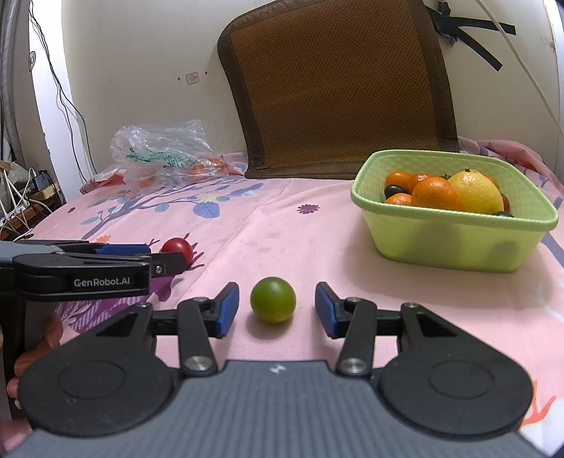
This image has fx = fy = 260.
Q: Does pixel column 146, row 335 appear deeper in the image than the green fruit at column 272, row 299? Answer yes or no.
A: no
Q: I need to know which of pixel column 277, row 125 and pixel column 474, row 215 is farther from the camera. Use a full sentence.
A: Looking at pixel column 277, row 125 and pixel column 474, row 215, the one further back is pixel column 277, row 125.
Q: Checking: how far is pixel column 93, row 364 from my camera right now? Use a full sentence.
A: The z-distance from the camera to pixel column 93, row 364 is 47 millimetres.
Q: Which is the far one, pixel column 119, row 388 or pixel column 109, row 29? Use a full sentence.
A: Of pixel column 119, row 388 and pixel column 109, row 29, the one with the larger depth is pixel column 109, row 29.
